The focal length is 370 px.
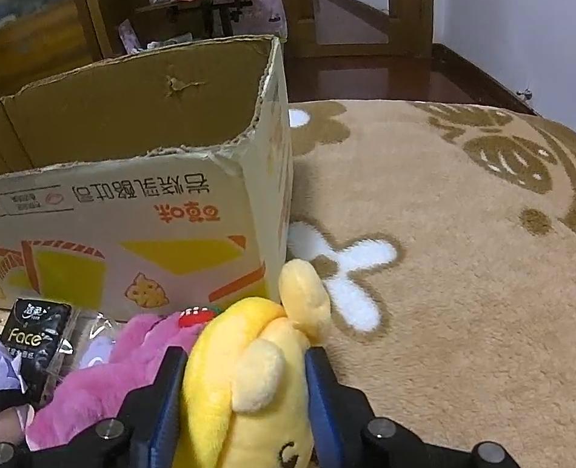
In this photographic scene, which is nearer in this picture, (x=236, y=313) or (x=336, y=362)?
(x=236, y=313)

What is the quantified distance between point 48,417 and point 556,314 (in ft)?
0.88

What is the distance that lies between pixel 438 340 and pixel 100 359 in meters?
0.17

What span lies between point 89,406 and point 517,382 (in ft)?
0.64

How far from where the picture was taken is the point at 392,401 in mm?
155

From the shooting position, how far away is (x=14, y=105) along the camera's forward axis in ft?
0.79

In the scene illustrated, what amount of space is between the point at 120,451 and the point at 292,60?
1980 mm

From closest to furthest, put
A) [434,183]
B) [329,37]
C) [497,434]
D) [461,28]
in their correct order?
[497,434]
[434,183]
[461,28]
[329,37]

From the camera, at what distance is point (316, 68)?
1717 mm

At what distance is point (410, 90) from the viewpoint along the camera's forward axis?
1541 mm

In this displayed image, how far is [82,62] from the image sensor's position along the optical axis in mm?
1135

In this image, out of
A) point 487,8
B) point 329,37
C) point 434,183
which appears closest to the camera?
point 434,183

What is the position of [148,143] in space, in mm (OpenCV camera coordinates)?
(-107, -72, 272)

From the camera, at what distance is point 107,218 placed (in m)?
0.14

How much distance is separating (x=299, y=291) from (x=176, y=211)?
0.183ft

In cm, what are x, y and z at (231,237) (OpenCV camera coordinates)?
(-2.2, 0.1, 14.4)

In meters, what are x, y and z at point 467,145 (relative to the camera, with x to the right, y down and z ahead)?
(0.163, -0.081, 0.305)

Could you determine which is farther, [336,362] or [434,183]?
[434,183]

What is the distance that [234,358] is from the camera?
9.6 centimetres

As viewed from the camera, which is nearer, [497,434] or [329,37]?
[497,434]

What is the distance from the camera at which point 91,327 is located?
19.0cm

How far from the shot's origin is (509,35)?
119.3 cm

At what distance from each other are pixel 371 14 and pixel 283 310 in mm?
2031
